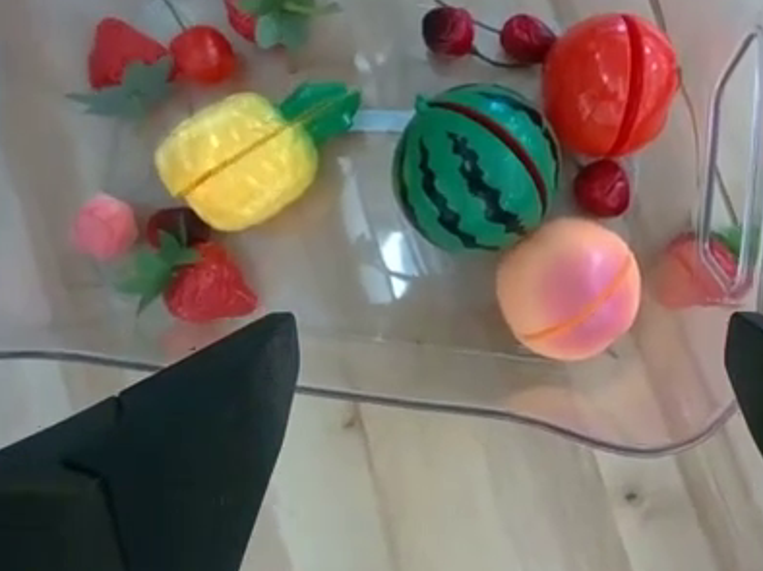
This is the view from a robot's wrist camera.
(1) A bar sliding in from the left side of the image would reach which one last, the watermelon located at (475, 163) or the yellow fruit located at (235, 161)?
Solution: The watermelon
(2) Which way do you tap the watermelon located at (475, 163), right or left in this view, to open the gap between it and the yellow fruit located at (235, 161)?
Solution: Right
